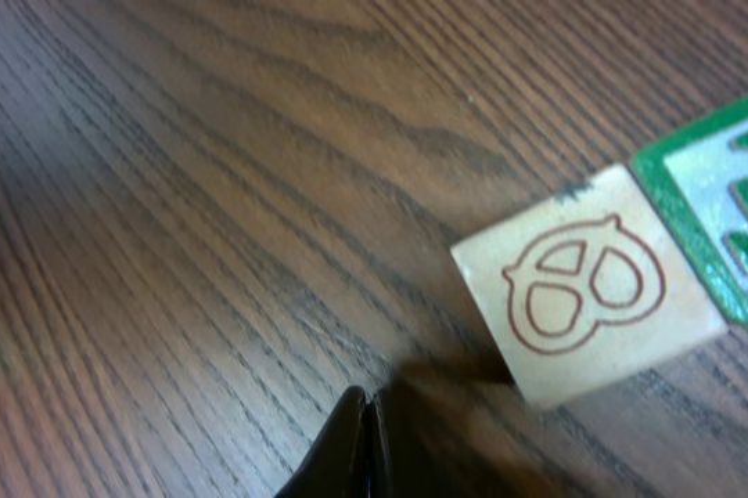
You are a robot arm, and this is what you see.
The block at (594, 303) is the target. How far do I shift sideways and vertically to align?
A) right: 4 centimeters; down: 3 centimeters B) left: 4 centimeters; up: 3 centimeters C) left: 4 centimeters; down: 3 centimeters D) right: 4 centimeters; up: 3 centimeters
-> D
